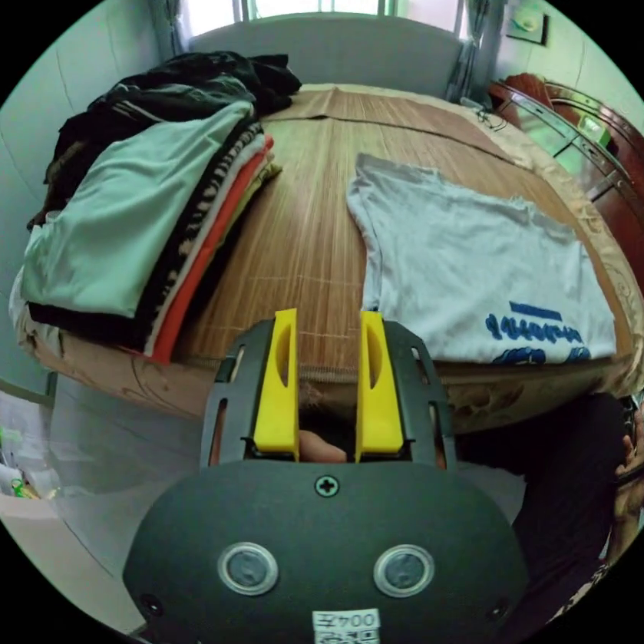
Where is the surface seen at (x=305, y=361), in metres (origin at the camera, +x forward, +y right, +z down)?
(0.258, -0.021, 0.047)

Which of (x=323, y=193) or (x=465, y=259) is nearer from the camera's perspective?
(x=465, y=259)

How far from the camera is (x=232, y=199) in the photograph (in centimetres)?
31.1

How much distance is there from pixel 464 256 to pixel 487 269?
0.053 metres

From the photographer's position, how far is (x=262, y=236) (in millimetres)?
354

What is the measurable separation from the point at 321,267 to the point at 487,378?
0.295 m

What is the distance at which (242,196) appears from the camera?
0.335 metres

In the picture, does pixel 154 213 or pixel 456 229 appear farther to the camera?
pixel 456 229

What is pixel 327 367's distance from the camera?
0.847 feet

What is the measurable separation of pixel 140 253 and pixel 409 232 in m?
0.401

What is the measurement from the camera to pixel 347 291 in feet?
0.999

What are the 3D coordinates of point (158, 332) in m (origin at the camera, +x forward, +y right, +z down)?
(0.220, -0.199, 0.014)

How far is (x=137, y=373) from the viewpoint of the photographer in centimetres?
28.3

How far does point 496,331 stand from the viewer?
0.854 ft

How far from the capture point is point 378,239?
326mm

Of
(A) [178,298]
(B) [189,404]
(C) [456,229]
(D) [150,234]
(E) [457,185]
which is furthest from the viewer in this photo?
(E) [457,185]

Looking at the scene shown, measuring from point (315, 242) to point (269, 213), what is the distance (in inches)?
4.99

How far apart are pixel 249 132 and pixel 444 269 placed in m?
0.443

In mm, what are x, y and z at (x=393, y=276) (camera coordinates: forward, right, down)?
(301, 104, -66)

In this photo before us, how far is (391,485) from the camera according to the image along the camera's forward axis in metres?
0.046

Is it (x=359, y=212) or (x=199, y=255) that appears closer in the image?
(x=199, y=255)

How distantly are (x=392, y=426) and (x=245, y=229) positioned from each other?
397 millimetres

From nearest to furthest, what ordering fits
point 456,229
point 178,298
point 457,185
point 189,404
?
point 178,298 < point 189,404 < point 456,229 < point 457,185
